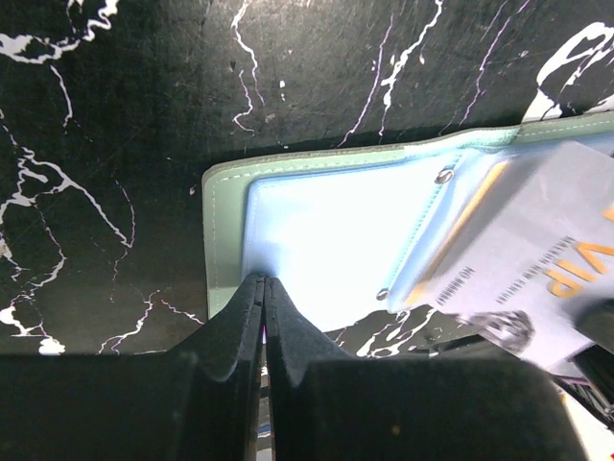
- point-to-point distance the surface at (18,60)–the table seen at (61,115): 1.3 centimeters
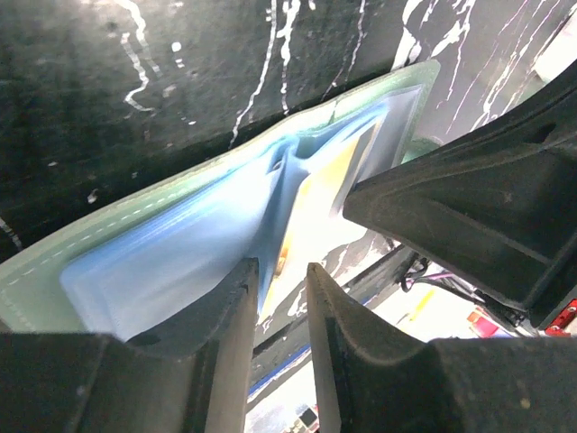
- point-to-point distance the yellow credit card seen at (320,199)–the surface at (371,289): 27.8 centimeters
